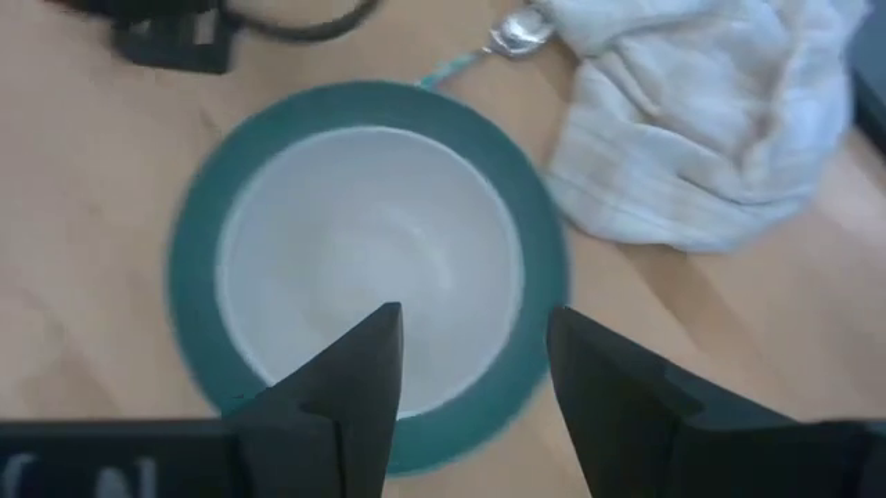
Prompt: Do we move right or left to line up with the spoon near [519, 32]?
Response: right

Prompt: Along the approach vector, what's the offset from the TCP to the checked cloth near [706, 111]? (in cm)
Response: 26.6

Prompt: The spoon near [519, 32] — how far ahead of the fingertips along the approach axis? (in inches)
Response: 11.8

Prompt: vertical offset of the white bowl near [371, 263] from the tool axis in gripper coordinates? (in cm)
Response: down 5.2

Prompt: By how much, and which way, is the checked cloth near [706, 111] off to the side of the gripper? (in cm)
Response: right 19.5

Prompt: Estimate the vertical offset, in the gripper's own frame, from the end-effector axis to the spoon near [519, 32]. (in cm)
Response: up 9.1

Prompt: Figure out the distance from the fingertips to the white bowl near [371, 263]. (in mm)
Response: 180

